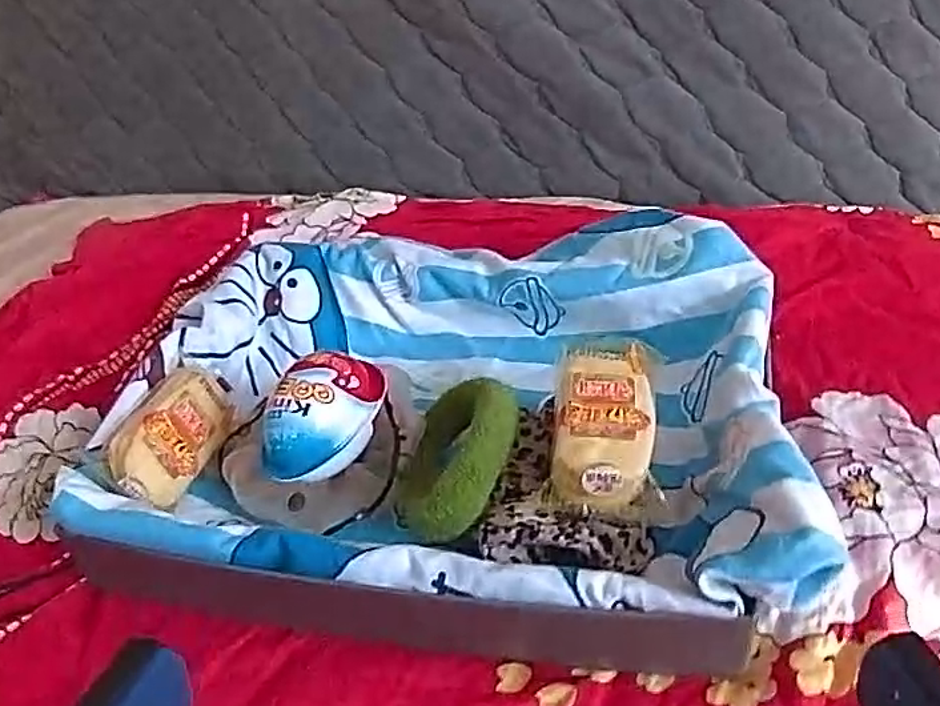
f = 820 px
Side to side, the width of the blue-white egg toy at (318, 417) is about 4.7 cm.
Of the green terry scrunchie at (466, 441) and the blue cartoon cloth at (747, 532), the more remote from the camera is the green terry scrunchie.
